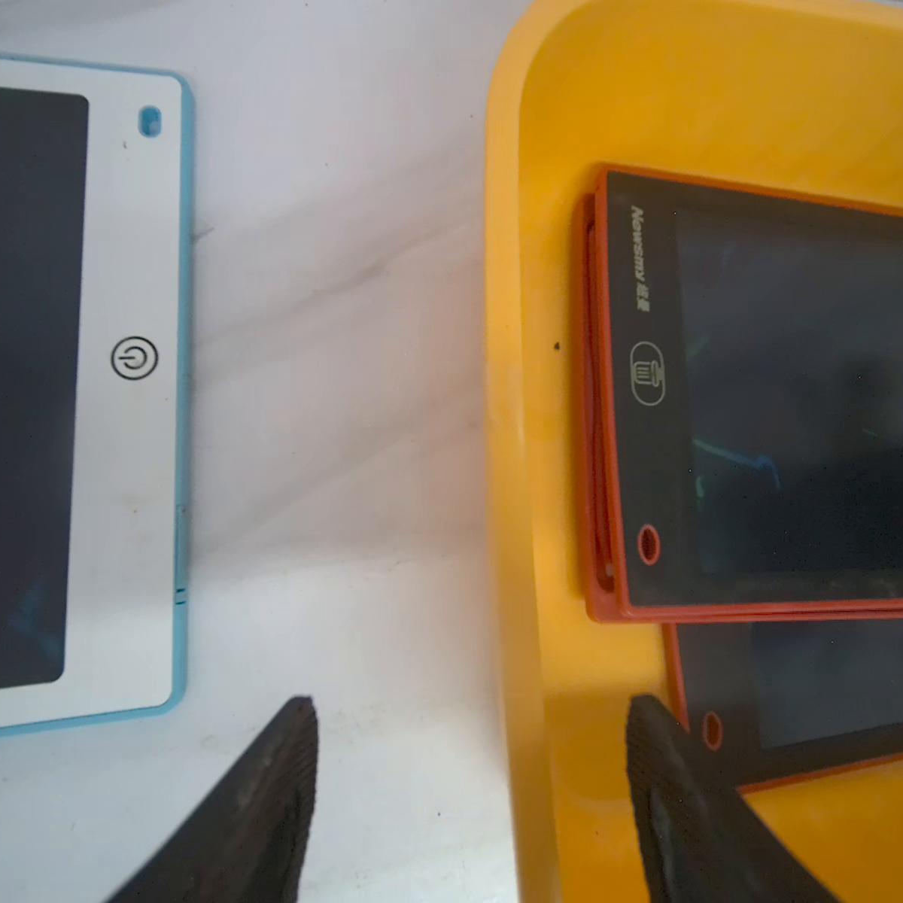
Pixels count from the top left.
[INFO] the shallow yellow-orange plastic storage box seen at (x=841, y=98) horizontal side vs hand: Right
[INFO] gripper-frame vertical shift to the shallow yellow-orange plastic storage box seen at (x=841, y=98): 10.7 cm up
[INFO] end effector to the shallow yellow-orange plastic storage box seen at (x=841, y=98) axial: 13.0 cm
